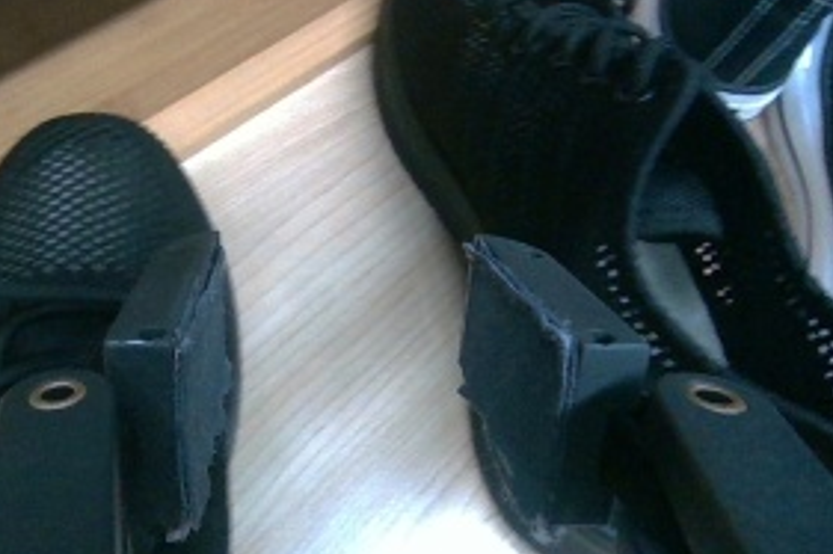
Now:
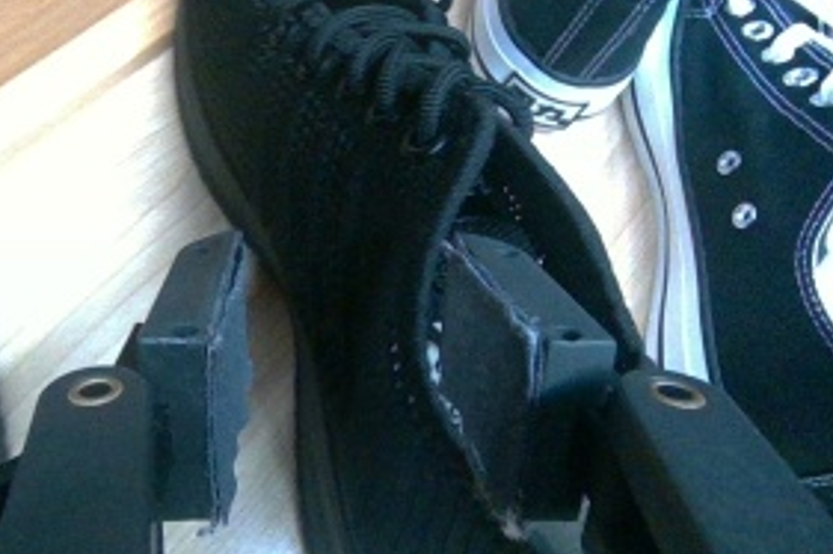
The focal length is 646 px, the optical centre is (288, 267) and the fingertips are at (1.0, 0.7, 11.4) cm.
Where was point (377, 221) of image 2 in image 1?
[588, 162]
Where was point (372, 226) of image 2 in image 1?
[580, 170]
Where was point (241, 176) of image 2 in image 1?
[441, 143]
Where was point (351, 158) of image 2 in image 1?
[565, 109]
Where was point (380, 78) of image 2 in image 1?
[596, 48]
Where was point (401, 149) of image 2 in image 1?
[614, 98]
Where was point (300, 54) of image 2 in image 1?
[513, 39]
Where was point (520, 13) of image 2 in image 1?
[680, 27]
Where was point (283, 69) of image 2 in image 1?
[496, 51]
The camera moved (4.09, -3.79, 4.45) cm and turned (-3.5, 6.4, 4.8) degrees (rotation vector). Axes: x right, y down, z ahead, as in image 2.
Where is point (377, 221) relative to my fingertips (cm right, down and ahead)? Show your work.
Match in image 1: (588, 162)
Lens distortion: small
With the camera's turn undone = (588, 162) rotated by (3.5, -6.4, -4.8) degrees = (497, 105)
Shift in x = 497 - 377 = 120 px
Pixels from centre = 497 - 288 = 209 px
Depth = (focal length * move right - pixels from centre * move ahead) / shift = (646 * 4.09 - 209 * 4.45) / 120 = (2642.14 - 930.05) / 120 = 1712.09 / 120 = 14.3 cm
Right of the camera = (x - centre x) * depth / focal length = (377 - 288) * 14.3 / 646 = 2.0 cm
Down from the camera = (y - centre y) * depth / focal length = (221 - 267) * 14.3 / 646 = -1.0 cm
Offset = (right, down, depth) - fingertips = (2.0, -1.0, 14.3) - (1.0, 0.7, 11.4) = (1.0, -1.7, 2.9) cm
Between the fingers? no
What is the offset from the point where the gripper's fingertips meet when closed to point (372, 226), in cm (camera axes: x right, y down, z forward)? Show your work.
Match in image 1: (580, 170)
Lens distortion: small
With the camera's turn undone = (580, 170) rotated by (3.5, -6.4, -4.8) degrees = (490, 114)
Shift in x = 490 - 372 = 118 px
Pixels from centre = 490 - 288 = 202 px
Depth = (focal length * move right - pixels from centre * move ahead) / shift = (646 * 4.09 - 202 * 4.45) / 118 = (2642.14 - 898.9) / 118 = 1743.24 / 118 = 14.8 cm
Right of the camera = (x - centre x) * depth / focal length = (372 - 288) * 14.8 / 646 = 1.9 cm
Down from the camera = (y - centre y) * depth / focal length = (226 - 267) * 14.8 / 646 = -0.9 cm
Offset = (right, down, depth) - fingertips = (1.9, -0.9, 14.8) - (1.0, 0.7, 11.4) = (0.9, -1.6, 3.4) cm
Between the fingers? no
